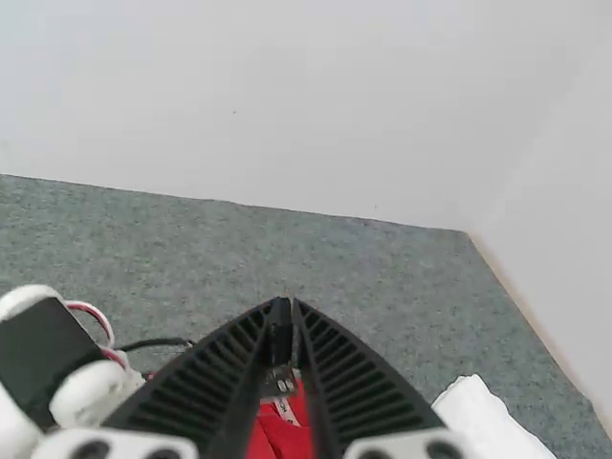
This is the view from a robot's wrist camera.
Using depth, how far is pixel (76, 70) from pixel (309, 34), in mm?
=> about 239 millimeters
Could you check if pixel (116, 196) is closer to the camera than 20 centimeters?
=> nope
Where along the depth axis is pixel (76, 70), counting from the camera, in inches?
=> about 17.1 inches
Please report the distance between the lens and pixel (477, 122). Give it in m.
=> about 0.554 meters
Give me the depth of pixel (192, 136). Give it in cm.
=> about 50.3 centimeters
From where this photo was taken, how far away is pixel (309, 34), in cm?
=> about 45.1 centimeters
